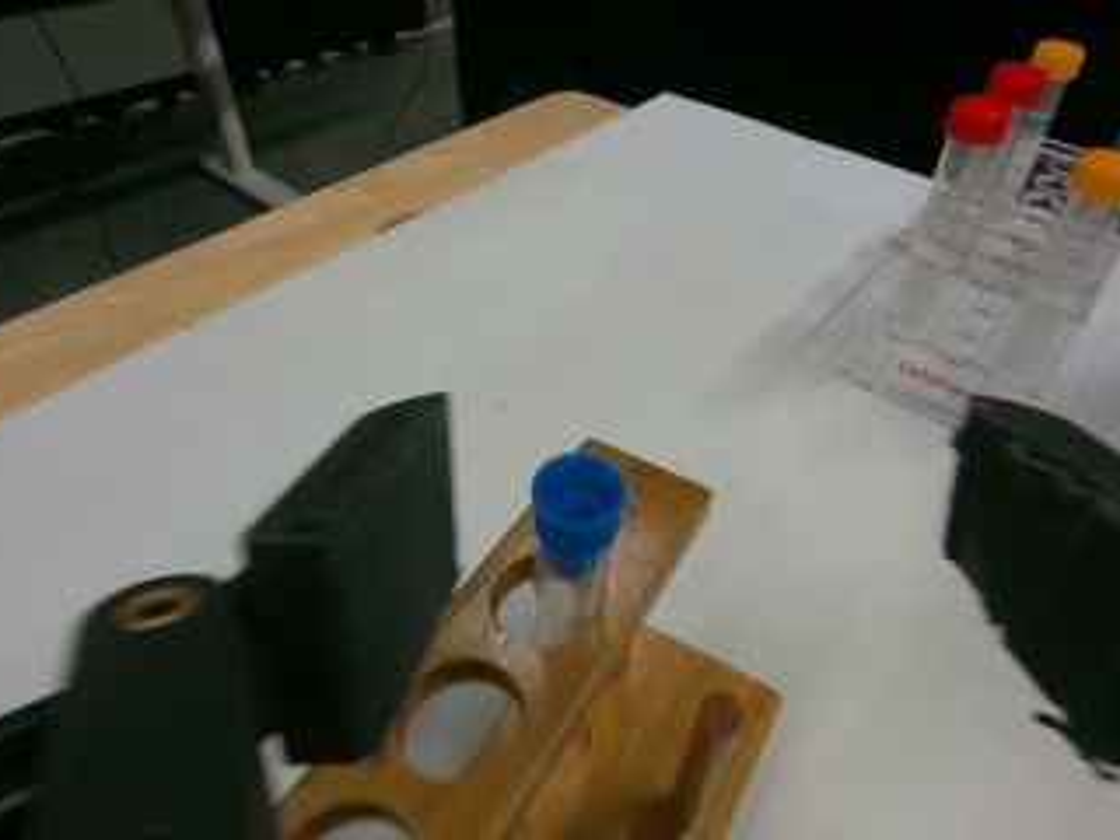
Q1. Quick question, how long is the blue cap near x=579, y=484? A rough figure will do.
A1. approx. 0.02 meters

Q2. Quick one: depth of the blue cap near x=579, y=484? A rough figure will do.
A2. approx. 0.13 meters

